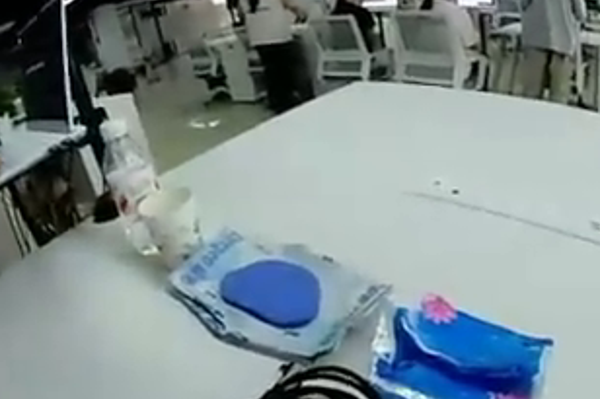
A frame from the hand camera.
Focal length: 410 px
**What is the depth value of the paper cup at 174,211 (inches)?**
I'd say 17.1 in.

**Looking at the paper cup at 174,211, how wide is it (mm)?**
About 54 mm.

